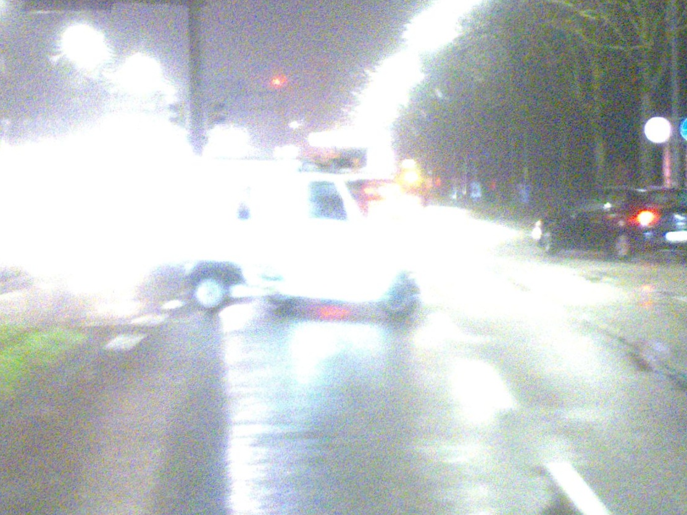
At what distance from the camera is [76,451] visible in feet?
40.1

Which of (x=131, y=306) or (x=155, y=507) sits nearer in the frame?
(x=155, y=507)

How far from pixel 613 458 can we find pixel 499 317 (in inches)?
426

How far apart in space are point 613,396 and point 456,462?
3.72 m

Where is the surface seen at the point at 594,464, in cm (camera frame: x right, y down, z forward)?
(139, 113, 1168)

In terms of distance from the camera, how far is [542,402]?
586 inches

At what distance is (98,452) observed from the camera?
12.3 metres

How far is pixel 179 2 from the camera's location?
45.3 metres

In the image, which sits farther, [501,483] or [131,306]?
[131,306]

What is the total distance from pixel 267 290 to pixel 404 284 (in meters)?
1.83

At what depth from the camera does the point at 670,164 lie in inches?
2079

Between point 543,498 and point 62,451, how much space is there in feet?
10.4

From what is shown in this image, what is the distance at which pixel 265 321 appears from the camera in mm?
23692

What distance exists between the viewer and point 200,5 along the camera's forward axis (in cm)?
4552

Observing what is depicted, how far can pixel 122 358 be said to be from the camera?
18.2 metres

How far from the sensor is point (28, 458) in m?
11.9

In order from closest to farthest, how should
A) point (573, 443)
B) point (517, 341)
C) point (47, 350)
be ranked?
point (573, 443) < point (47, 350) < point (517, 341)

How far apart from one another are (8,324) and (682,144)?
1434 inches

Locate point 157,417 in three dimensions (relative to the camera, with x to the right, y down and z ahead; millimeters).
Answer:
(-1202, 1029, 13664)

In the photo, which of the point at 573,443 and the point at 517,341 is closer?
the point at 573,443

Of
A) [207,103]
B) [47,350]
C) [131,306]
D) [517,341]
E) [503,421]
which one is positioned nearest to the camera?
[503,421]

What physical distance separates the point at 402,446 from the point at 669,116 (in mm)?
41260

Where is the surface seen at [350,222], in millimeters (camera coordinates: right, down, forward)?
(76, -372, 22867)
